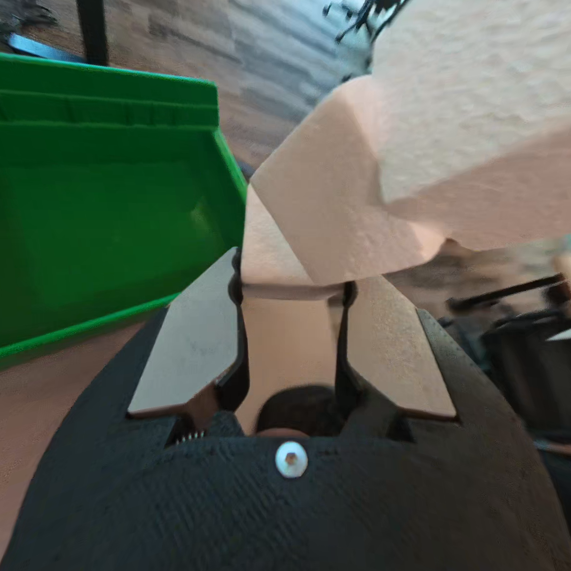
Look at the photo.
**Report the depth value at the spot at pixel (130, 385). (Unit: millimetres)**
69 mm

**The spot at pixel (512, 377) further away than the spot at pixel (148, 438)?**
yes

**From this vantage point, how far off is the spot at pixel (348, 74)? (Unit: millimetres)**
2338 mm

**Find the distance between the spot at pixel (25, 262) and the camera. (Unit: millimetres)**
246 mm

